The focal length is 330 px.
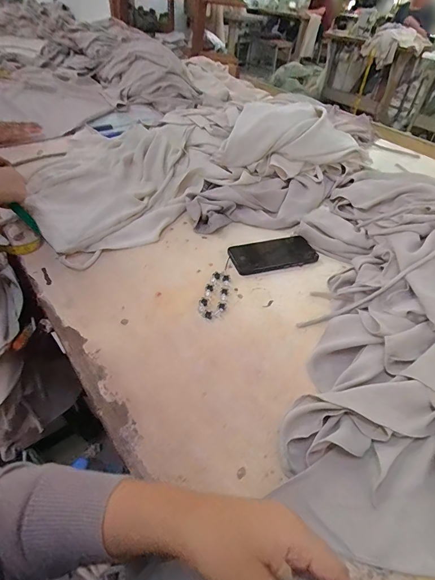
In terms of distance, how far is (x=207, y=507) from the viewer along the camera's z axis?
24.4 centimetres

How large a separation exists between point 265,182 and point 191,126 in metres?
0.261

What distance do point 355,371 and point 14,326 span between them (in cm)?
54.9

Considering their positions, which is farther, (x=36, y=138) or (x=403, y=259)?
(x=36, y=138)

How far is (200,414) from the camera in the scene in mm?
406

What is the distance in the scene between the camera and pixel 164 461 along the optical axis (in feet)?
1.191

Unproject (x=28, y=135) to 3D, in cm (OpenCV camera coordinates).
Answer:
(-54.3, -44.2, 94.5)

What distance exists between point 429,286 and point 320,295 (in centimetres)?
16.2

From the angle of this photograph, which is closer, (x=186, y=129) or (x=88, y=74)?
(x=186, y=129)

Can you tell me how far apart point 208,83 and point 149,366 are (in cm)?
126.9

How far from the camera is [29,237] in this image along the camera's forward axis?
2.039 feet

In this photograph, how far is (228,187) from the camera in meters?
0.726

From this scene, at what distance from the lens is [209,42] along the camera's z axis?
1788mm

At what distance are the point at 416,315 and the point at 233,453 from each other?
327 mm

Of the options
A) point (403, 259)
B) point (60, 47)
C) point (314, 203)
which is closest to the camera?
point (403, 259)

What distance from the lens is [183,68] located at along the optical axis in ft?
4.347

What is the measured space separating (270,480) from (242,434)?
57 mm

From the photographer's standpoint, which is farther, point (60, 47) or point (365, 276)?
point (60, 47)

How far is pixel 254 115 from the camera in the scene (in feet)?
2.512

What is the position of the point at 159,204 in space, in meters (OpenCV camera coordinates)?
(-0.127, -0.187, 0.722)

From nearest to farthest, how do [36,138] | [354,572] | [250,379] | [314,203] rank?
[354,572] < [250,379] < [314,203] < [36,138]

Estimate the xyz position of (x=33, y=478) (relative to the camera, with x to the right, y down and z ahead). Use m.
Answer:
(-0.158, 0.161, 0.282)

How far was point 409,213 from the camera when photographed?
24.13 inches
